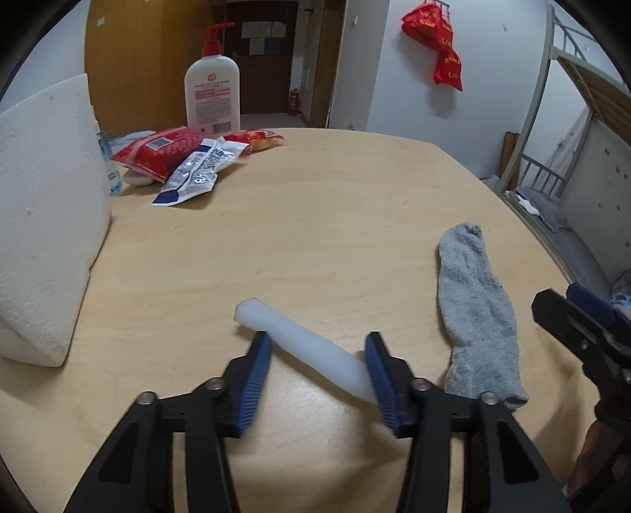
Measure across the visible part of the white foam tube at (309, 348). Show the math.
Real size ≈ 1.5 cm
Opposite edges: (302, 361), (318, 335)
Size in pixels = √((318 - 302)² + (361 - 335)²) = 31 px
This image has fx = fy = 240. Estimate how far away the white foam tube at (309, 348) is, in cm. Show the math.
Depth = focal length · real size / size in pixels = 240 · 1.5 / 31 = 11.6 cm
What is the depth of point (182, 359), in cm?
11.6
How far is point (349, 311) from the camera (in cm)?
15.0
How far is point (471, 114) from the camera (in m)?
1.26
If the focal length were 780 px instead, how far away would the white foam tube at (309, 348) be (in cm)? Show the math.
Depth = focal length · real size / size in pixels = 780 · 1.5 / 31 = 37.7 cm
